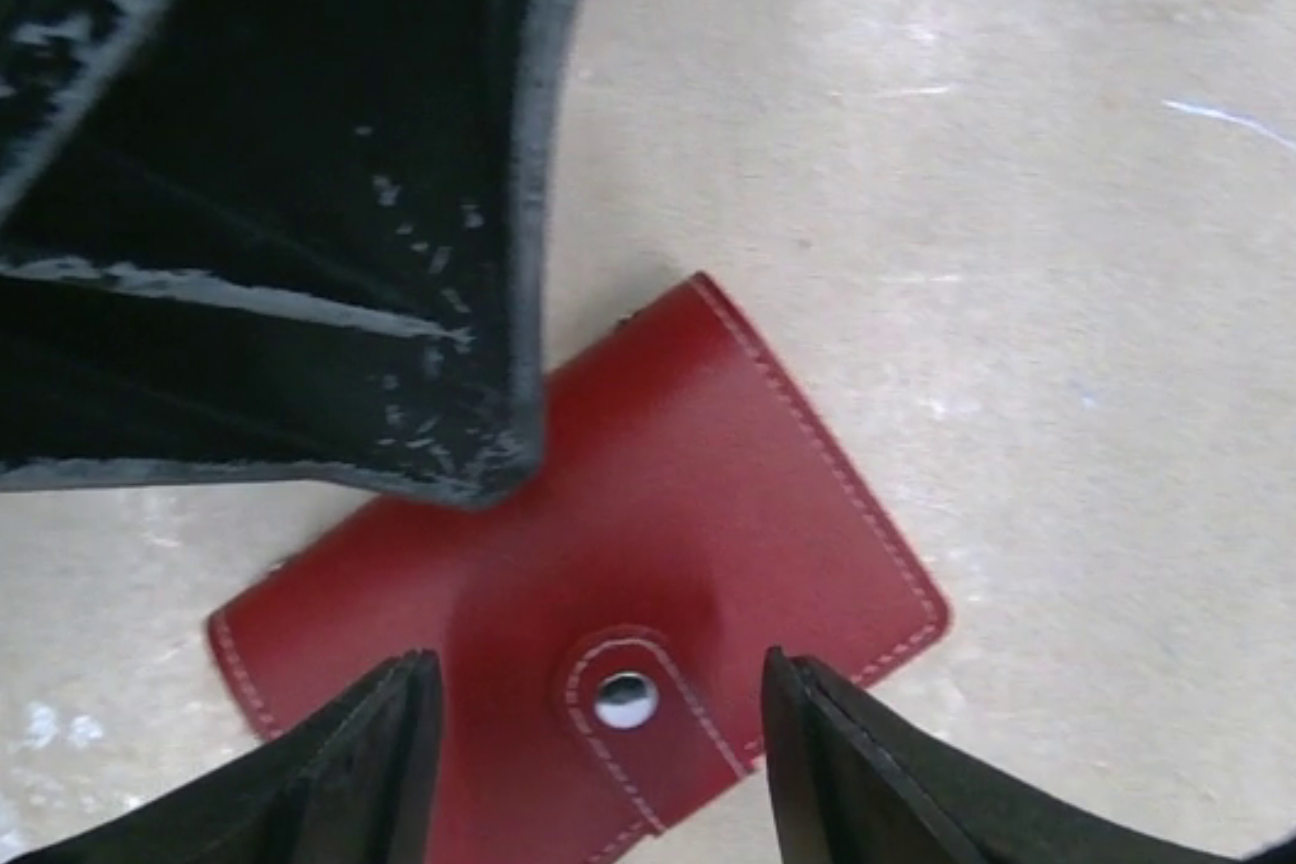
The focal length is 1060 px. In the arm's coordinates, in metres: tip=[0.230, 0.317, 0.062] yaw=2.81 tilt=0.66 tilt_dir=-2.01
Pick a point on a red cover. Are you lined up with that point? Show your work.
Red cover: pixel (694, 547)
Going straight down, the gripper lands at: (588, 653)
Error right in the picture: about 0.018 m
Error up in the picture: about 0.016 m
Picture right, in the arm's axes = (cos(yaw), sin(yaw)) = (cos(2.81), sin(2.81)) = (-0.946, 0.326)
Picture up, in the arm's axes = (-sin(yaw), cos(yaw)) = (-0.326, -0.946)
Move = error right * picture right + error up * picture up = 0.018 * (-0.946, 0.326) + 0.016 * (-0.326, -0.946) = (-0.022, -0.009) m
Goal = tip + move = (0.230, 0.317) + (-0.022, -0.009) = (0.208, 0.308) m
Length of the move = sqrt((-0.022)^2 + (-0.009)^2) = 0.024 m
Lined up (within 0.02 m)? 0.024 >= 0.02, so no
